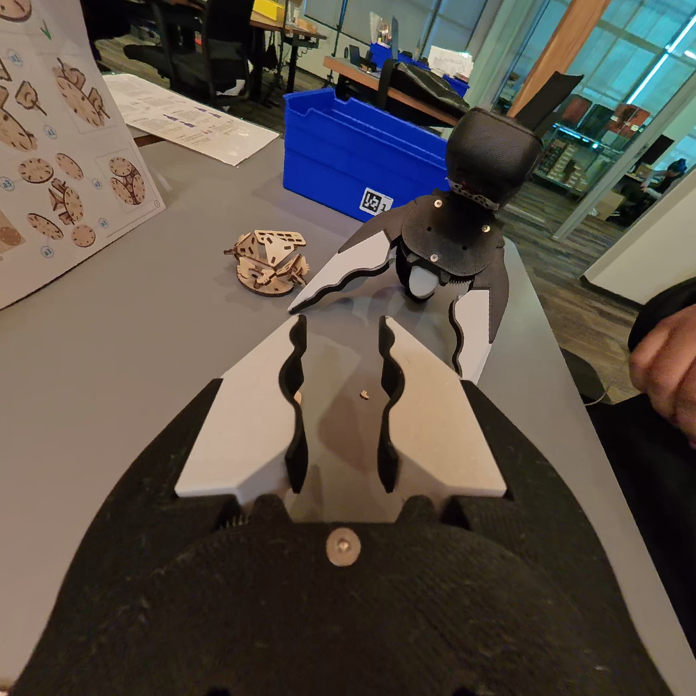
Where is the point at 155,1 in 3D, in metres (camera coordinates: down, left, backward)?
(-1.665, 0.924, -1.404)

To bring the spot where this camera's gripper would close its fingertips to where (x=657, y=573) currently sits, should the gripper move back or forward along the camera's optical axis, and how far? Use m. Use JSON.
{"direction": "forward", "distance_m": 0.045}

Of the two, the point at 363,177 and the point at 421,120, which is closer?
the point at 363,177

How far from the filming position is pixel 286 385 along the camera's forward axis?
0.09m

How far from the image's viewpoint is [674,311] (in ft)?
0.83

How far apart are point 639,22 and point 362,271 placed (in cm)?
677.8

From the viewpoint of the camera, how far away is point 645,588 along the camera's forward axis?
0.620 feet

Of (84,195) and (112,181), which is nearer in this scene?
(84,195)

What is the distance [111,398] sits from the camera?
166mm

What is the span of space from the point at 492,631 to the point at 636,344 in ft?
1.18

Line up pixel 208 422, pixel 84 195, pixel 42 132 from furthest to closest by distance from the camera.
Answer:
pixel 84 195
pixel 42 132
pixel 208 422

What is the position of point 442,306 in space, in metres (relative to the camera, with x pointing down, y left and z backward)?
(-0.049, -0.110, -0.343)

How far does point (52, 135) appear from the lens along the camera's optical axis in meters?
0.20

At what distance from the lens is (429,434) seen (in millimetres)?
75

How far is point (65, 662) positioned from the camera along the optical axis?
41 millimetres

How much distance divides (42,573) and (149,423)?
68mm

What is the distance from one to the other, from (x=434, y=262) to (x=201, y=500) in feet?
0.69

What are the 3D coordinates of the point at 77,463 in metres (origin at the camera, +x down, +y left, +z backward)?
(0.056, 0.132, -0.142)

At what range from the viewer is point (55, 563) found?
11.9 centimetres

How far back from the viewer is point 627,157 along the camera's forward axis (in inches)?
109.22

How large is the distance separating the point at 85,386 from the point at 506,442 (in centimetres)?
21.1

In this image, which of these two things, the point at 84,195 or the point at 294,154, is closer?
the point at 84,195

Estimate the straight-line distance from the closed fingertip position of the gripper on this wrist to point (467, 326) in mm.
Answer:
111

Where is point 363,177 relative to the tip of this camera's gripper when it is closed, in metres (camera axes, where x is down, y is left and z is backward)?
(-0.208, -0.020, -0.228)

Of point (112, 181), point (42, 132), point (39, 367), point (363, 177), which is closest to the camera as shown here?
point (39, 367)

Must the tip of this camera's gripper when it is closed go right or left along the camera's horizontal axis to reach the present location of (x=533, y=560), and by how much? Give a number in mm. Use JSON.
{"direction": "right", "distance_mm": 33}

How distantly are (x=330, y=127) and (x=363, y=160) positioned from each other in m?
0.05
